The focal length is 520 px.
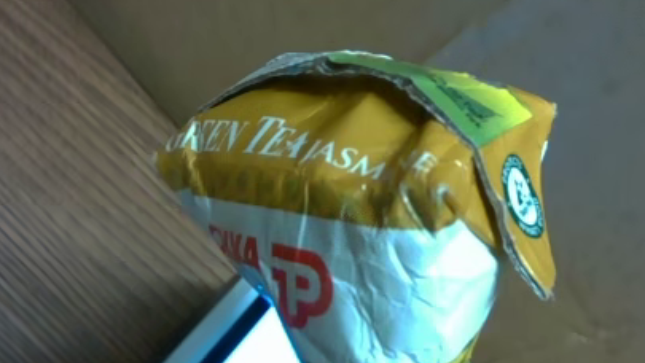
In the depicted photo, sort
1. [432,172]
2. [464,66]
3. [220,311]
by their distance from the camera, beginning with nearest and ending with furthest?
[432,172]
[220,311]
[464,66]

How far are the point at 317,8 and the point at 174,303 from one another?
0.151m

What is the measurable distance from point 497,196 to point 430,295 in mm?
16

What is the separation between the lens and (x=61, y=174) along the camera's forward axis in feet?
0.817

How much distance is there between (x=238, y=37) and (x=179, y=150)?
19.6 cm

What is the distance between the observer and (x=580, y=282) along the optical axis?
22.7 centimetres

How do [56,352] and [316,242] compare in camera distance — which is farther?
[56,352]

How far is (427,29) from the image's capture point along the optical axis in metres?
0.209

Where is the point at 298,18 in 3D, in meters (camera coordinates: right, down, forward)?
(-0.010, -0.075, 0.239)

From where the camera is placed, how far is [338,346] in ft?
0.209

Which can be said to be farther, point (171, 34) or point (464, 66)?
point (171, 34)

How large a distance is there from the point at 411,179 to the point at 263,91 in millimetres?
32

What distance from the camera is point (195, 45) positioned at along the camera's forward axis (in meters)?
0.278

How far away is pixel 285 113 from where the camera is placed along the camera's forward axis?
0.075 m

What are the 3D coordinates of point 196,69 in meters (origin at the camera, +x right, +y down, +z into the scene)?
(-0.066, -0.060, 0.284)

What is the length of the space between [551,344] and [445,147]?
0.233 metres

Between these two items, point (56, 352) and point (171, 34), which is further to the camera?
point (171, 34)

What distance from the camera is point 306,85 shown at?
0.259ft

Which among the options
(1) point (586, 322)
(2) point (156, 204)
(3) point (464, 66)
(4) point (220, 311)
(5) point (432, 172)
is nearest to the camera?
(5) point (432, 172)

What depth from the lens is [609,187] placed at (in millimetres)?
200

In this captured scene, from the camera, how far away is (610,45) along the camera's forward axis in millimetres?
176

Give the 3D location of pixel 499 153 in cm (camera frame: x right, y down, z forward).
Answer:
(2.4, -0.4, 6.8)
